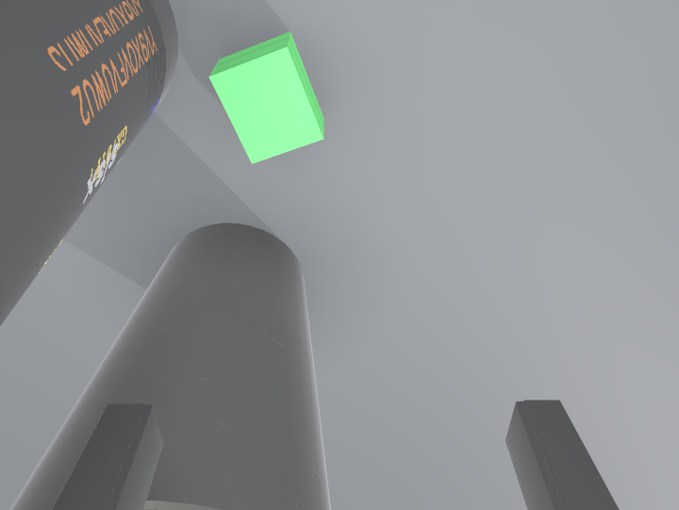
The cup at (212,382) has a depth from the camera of 122mm.
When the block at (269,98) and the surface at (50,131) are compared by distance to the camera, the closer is the surface at (50,131).
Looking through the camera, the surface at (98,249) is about 196mm away.
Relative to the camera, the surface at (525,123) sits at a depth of 171mm.
